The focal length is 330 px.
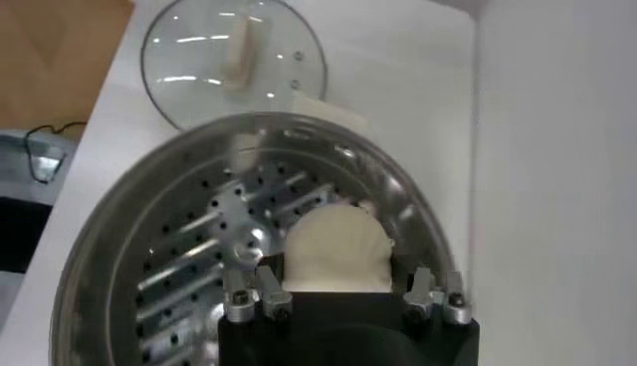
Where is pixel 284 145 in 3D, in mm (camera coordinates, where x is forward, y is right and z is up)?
(310, -36, 37)

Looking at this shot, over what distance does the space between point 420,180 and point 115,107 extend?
47.6 centimetres

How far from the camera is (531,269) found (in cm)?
41.5

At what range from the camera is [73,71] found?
123.4 centimetres

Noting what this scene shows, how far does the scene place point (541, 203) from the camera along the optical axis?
42.1 centimetres

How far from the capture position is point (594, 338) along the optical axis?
325mm

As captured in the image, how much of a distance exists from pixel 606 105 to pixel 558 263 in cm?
18.7

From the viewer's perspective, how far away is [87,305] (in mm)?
237

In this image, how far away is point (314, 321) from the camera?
14.0 centimetres

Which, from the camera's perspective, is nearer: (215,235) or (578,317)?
(215,235)

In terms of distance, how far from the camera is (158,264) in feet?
0.949

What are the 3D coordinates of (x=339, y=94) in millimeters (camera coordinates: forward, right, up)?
(541, 29, 148)

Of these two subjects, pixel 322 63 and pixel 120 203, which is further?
pixel 322 63

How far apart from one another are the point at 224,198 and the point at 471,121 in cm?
46.9

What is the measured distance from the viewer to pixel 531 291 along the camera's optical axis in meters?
0.405

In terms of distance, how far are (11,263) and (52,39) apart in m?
0.947

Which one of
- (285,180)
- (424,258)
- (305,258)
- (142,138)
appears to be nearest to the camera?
(305,258)

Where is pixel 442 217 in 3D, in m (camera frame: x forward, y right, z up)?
(0.525, 0.194, -0.053)

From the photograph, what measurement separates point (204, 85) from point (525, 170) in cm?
48.9

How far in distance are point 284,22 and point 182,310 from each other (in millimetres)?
475

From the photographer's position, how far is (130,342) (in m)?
0.269

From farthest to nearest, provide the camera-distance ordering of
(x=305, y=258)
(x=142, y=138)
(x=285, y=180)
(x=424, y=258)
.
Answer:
(x=142, y=138)
(x=285, y=180)
(x=424, y=258)
(x=305, y=258)

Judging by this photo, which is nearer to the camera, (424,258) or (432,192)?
(424,258)
